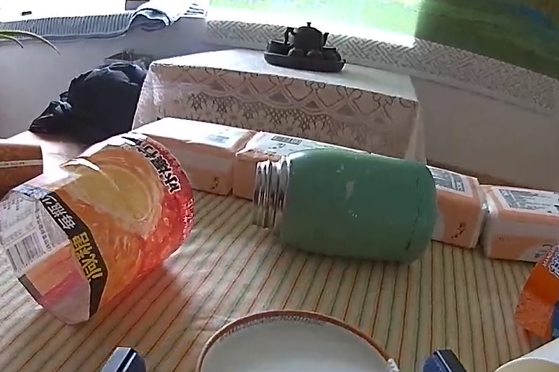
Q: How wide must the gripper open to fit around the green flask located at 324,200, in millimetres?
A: 71
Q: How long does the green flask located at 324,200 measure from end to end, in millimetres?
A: 123
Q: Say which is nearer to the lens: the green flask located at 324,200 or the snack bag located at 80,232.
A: snack bag
